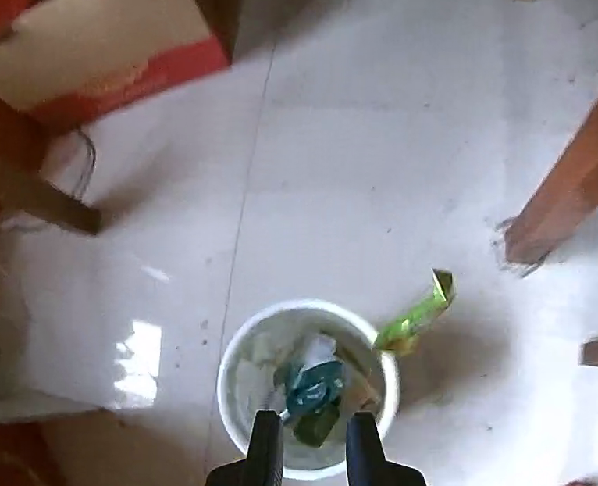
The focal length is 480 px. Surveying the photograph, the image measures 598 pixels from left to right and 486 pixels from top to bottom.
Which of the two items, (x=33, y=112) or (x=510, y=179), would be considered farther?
(x=33, y=112)

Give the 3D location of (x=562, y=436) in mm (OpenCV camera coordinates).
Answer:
(351, 245, 530)

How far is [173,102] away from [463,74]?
1.571 feet

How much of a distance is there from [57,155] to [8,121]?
0.121m

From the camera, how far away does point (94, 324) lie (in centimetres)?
70.4

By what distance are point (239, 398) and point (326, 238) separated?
0.269m

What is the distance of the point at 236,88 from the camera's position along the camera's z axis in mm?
771

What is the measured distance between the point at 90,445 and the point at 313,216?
0.490 meters

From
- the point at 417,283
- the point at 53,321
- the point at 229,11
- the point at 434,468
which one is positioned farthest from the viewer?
the point at 229,11

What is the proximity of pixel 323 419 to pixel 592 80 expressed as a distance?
0.678 m

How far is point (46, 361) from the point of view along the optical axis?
2.312 feet

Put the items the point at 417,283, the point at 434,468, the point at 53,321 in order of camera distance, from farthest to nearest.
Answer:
1. the point at 53,321
2. the point at 417,283
3. the point at 434,468

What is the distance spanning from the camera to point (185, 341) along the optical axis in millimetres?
666

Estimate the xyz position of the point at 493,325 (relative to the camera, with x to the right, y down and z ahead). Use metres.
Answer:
(0.256, 0.103, 0.591)

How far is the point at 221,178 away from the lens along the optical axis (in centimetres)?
72.7

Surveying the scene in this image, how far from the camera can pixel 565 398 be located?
1.783ft

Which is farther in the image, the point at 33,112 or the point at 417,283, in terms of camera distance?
the point at 33,112

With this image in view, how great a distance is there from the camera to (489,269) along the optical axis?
612 millimetres

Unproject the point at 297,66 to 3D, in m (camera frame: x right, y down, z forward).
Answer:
(-0.003, -0.294, 0.761)

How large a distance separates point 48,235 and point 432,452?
0.709 metres

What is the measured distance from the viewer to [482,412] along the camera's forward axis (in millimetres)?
562

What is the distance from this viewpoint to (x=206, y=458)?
0.613 m

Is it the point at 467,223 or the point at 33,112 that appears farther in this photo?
the point at 33,112
